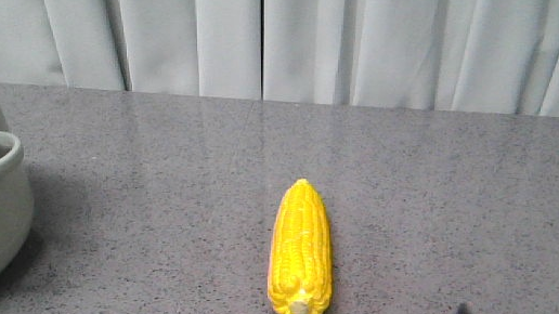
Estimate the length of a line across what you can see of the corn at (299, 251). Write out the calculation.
Physical span ≈ 4.7 cm
Edge pixels: (271, 251), (330, 251)
Span in the image = 330 - 271 = 59 px
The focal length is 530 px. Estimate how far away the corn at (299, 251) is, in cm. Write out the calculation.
Distance = focal length * physical span / span in the image = 530 * 4.7 / 59 = 42.2 cm
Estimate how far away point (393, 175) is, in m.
0.599
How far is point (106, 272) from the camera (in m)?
0.451
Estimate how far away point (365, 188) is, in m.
0.576
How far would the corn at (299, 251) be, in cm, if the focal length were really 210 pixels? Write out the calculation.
Distance = focal length * physical span / span in the image = 210 * 4.7 / 59 = 16.7 cm
